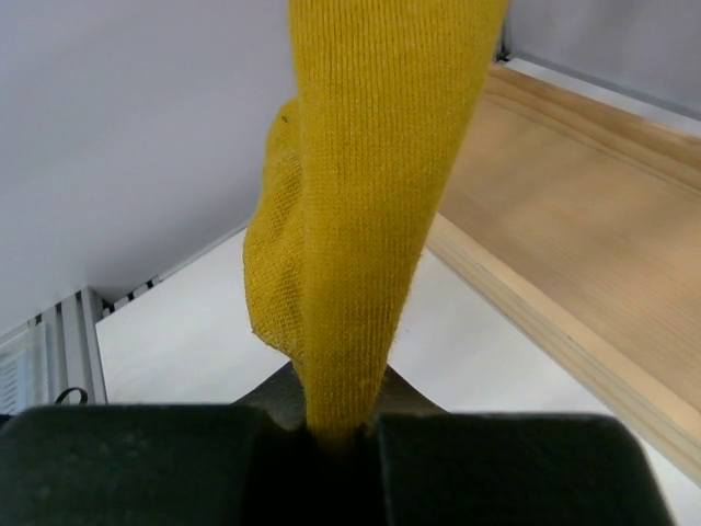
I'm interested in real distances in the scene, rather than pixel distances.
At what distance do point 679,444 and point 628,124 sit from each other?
1.017 ft

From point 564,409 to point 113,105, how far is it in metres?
0.546

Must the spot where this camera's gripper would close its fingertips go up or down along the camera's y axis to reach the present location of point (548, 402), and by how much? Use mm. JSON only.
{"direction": "down", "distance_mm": 87}

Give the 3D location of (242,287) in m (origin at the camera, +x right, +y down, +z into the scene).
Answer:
(-0.128, 0.025, 0.509)

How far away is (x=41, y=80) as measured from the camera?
0.437m

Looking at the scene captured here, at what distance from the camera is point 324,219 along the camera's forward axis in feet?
0.213

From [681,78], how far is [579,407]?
420 mm

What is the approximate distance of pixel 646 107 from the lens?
0.504 meters

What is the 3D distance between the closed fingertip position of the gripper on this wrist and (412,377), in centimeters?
25.1

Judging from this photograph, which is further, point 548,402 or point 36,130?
point 36,130

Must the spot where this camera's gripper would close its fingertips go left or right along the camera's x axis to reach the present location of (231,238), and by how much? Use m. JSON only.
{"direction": "left", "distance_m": 0.155}

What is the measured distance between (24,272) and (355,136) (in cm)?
63.7

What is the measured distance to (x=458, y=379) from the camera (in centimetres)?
36.7

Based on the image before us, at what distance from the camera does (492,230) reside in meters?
0.450

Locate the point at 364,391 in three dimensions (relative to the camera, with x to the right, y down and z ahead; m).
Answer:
(0.002, 0.021, 0.072)

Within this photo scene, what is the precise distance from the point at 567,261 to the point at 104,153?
526mm

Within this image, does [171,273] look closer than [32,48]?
No

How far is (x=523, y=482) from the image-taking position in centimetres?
3.1

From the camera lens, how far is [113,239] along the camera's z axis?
57.5cm

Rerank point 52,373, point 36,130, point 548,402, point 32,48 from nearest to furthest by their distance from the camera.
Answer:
point 548,402
point 32,48
point 36,130
point 52,373

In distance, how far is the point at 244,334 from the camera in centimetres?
46.4

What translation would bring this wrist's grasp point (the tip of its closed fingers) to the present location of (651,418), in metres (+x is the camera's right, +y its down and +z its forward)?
(0.204, 0.080, 0.133)

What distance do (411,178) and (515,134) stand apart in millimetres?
530

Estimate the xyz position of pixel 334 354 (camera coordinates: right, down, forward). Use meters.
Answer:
(-0.003, 0.014, 0.070)

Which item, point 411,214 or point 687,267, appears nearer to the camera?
point 411,214

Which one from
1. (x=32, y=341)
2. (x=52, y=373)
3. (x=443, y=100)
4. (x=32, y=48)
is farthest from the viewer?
(x=32, y=341)

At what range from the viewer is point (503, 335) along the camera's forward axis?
38.0 centimetres
